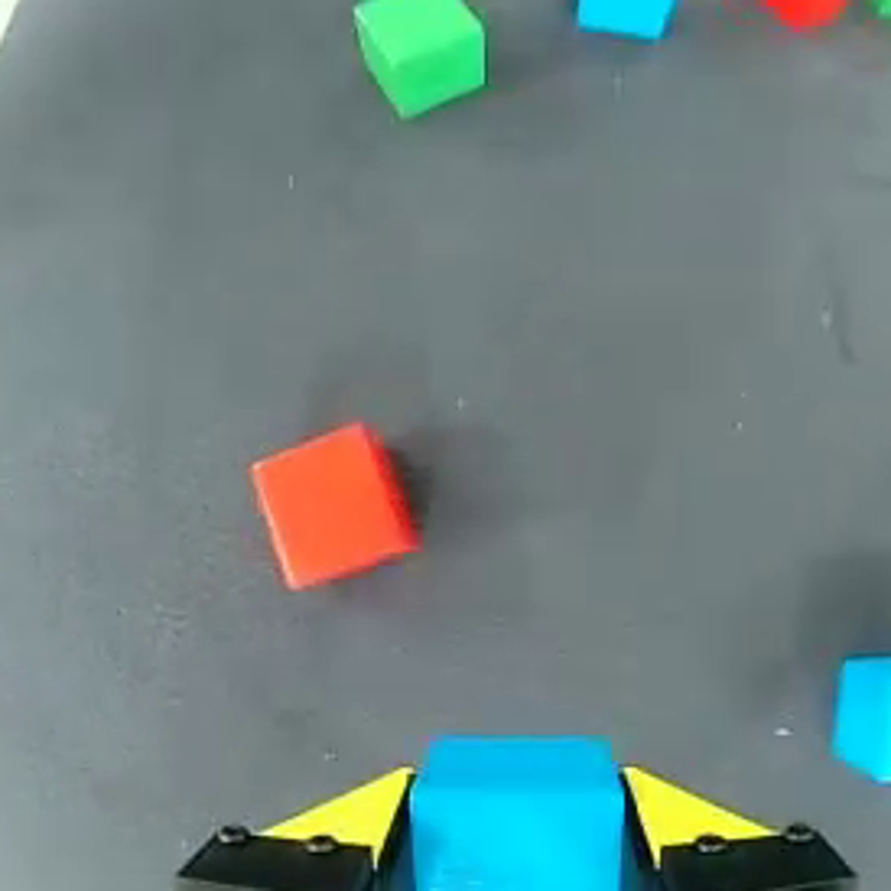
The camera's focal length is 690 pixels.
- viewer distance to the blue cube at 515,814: 8.7 cm
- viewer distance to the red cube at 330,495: 14.8 cm
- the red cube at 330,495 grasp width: 3.1 cm
